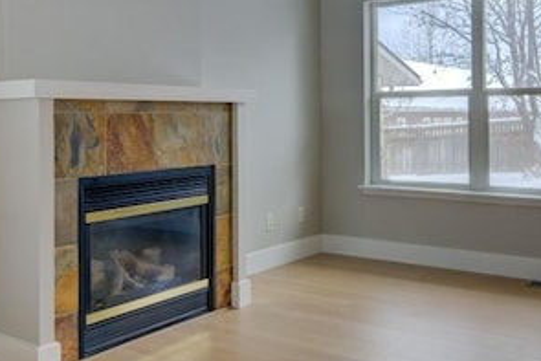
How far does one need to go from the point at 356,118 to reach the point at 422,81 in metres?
0.60

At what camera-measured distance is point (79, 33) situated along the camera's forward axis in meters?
3.33

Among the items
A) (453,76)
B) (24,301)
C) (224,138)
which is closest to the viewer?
(24,301)

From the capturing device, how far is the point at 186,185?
3.60 m

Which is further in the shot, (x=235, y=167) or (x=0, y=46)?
(x=235, y=167)

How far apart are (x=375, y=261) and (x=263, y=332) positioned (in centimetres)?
171

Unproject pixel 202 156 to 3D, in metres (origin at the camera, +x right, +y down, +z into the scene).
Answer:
(-0.38, -0.14, 3.67)

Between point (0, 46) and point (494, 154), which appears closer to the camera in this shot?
point (0, 46)

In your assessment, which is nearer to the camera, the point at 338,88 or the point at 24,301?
the point at 24,301

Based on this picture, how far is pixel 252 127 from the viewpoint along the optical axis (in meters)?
4.56

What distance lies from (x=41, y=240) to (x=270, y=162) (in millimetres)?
2115

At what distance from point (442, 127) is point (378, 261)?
113cm

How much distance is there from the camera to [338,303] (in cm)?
385

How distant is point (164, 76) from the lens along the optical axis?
3.78 m

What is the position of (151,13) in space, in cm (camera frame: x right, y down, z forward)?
(-68, -97, 368)

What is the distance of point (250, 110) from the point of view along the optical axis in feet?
14.9

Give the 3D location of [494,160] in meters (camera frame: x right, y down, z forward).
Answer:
(1.58, -0.14, 4.39)

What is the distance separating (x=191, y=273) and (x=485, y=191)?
2116 millimetres

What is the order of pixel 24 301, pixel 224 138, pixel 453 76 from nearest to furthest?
pixel 24 301 < pixel 224 138 < pixel 453 76

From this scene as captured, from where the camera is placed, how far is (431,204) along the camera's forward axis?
4635mm

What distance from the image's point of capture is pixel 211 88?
393cm

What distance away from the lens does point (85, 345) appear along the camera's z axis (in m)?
3.14

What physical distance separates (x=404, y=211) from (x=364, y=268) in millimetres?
531
